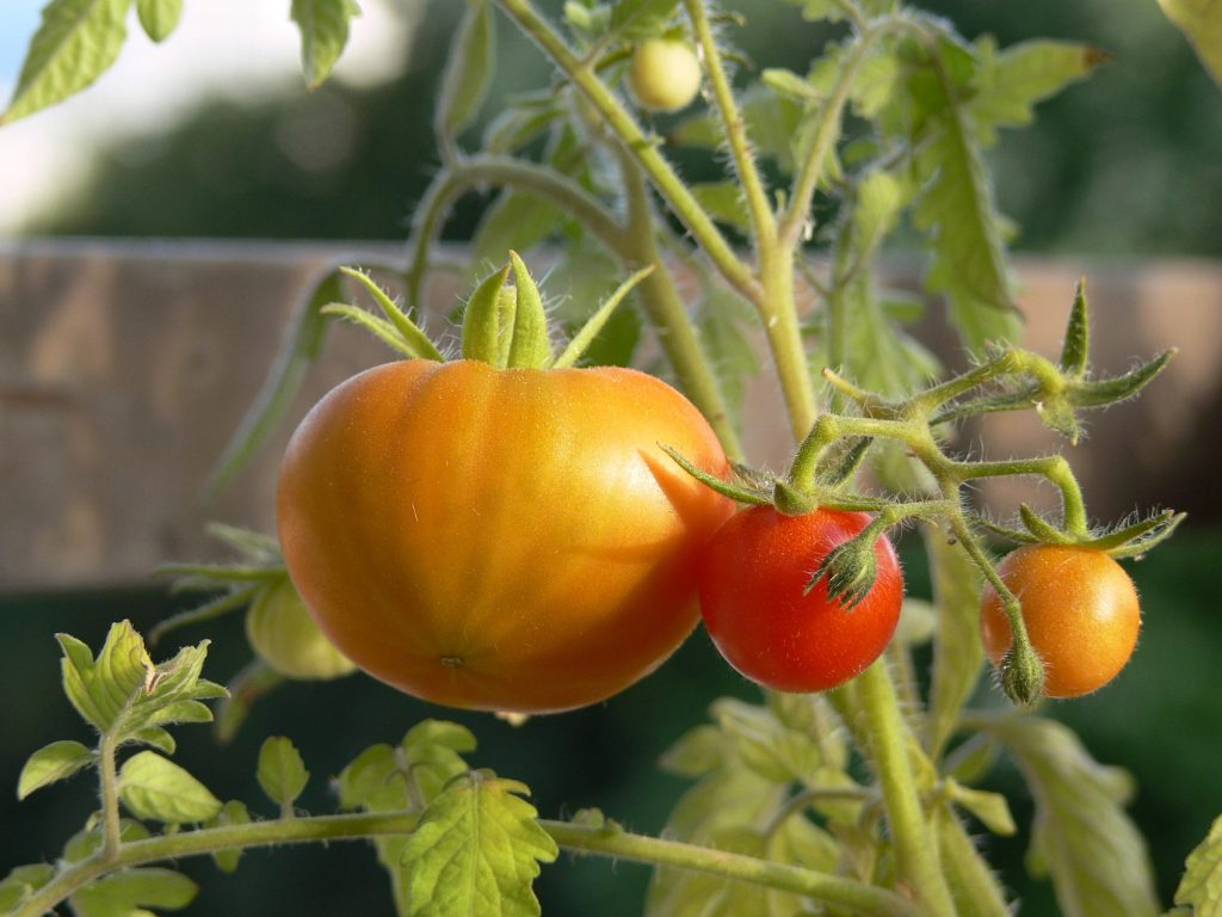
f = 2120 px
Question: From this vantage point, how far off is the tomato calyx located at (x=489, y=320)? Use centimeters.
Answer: 29 cm.

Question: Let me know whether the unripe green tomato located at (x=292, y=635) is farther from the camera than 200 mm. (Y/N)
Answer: Y.

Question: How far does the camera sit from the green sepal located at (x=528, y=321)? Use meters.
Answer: 0.30 m.

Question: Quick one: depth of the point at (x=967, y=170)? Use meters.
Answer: 0.38 m.

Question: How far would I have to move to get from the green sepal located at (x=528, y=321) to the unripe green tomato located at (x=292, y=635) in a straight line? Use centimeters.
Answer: 8 cm.

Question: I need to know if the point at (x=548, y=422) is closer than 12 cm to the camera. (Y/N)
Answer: N.

